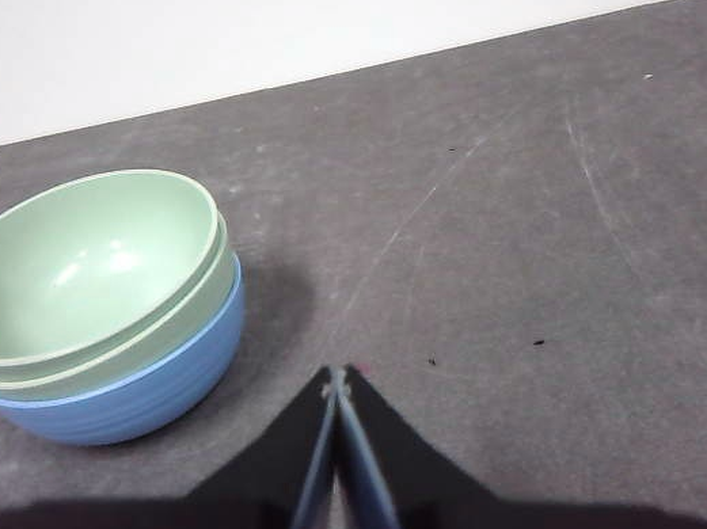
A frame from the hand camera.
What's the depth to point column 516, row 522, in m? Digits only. 0.056
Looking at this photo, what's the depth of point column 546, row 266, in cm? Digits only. 35.7
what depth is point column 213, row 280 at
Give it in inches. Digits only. 10.7
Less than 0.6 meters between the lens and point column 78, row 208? Yes
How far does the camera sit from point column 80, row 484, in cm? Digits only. 28.3
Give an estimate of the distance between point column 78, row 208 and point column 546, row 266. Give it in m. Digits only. 0.269
